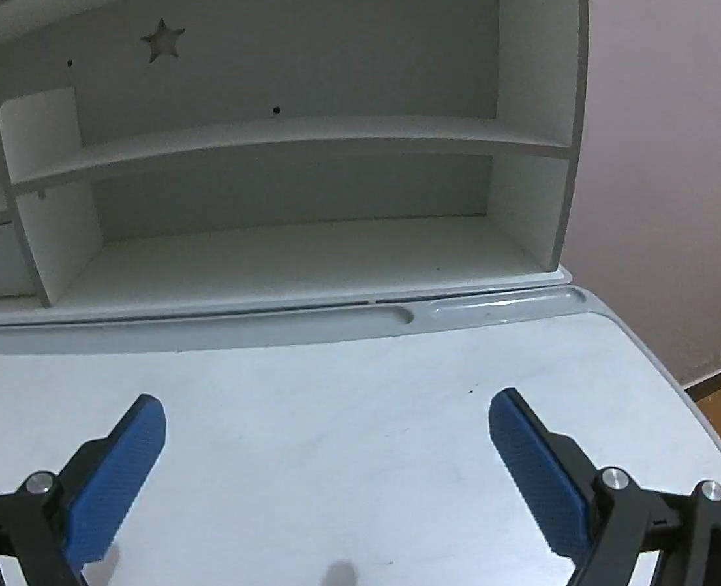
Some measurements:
**What's the length of the vector from the point at [524, 467] to the point at [499, 107], in cm?**
The Euclidean distance from the point at [524, 467] to the point at [499, 107] measures 48.0 centimeters.

**Is the point at [524, 467] farther from the camera than the point at [498, 208]? True or false?**
False

**Distance from camera to the point at [120, 412]: does it exceed 30 centimeters? True or false?**
False

**the depth at the point at [194, 323], in cm?**
The range from the camera to the point at [194, 323] is 30.9 centimeters.

**Depth estimate for the point at [367, 181], please. Give it in cm.**
The range from the camera to the point at [367, 181] is 47.1 centimeters.

**Is the point at [412, 246] more than 30 centimeters from where the picture was taken? True or false?**
True

**Depth of the point at [499, 107] from the viewer, in cm?**
The distance between the lens and the point at [499, 107] is 45.1 centimeters.

